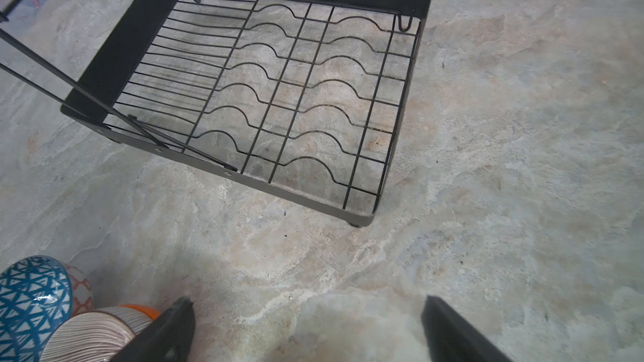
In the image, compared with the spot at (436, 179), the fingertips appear lower.
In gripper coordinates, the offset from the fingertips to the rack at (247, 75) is 86 mm left, 46 mm up and 316 mm forward.
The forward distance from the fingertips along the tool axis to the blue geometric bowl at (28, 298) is 120 mm.
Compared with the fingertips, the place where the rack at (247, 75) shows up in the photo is higher.
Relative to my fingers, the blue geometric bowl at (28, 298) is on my left.
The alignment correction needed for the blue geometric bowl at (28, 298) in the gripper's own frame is 308 mm left and 150 mm down.
